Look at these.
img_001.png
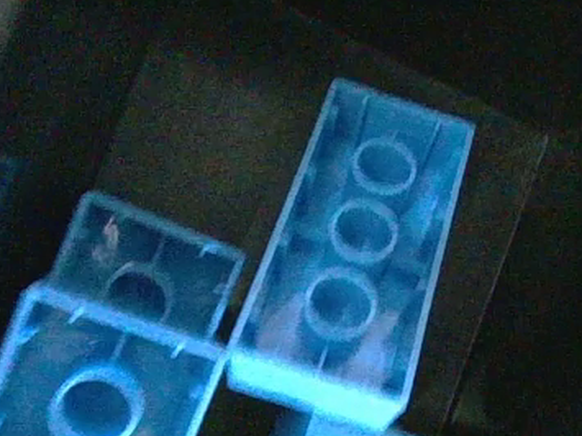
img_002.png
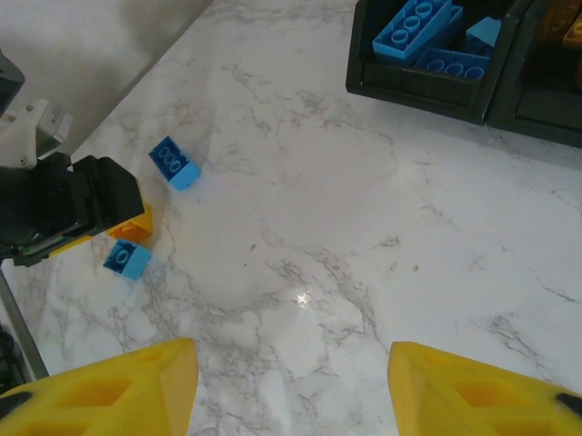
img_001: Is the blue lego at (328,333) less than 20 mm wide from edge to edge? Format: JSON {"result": false}
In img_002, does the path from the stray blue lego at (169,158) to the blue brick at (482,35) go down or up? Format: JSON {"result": "up"}
